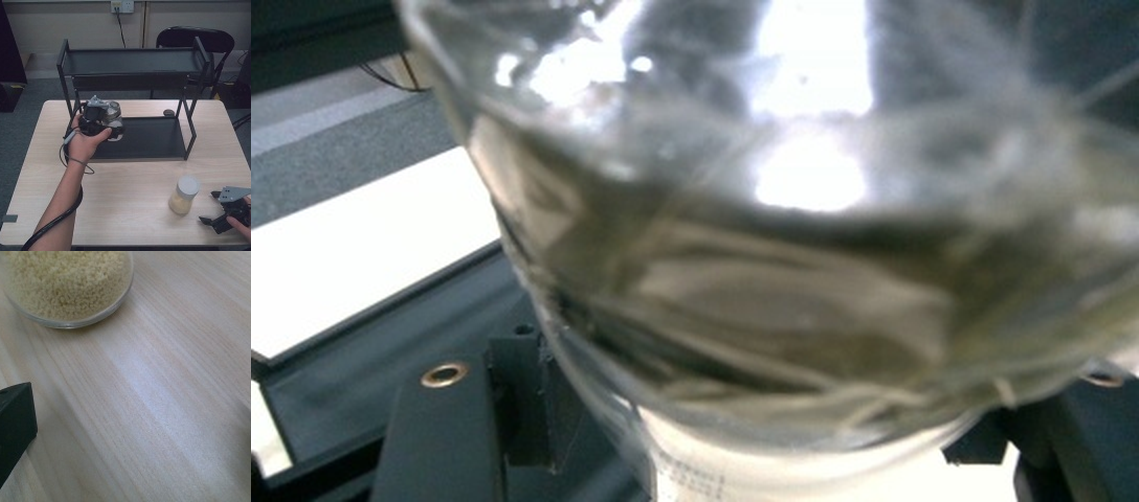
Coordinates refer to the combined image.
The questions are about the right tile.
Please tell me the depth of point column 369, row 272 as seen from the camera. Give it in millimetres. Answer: Around 309 mm.
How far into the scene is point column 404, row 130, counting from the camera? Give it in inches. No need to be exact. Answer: Around 53 in.
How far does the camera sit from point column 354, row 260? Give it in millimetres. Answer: Around 314 mm.
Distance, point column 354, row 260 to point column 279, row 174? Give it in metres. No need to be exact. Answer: Around 1.24 m.
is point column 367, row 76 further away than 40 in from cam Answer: Yep.
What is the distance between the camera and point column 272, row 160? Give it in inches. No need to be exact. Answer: Around 48 in.
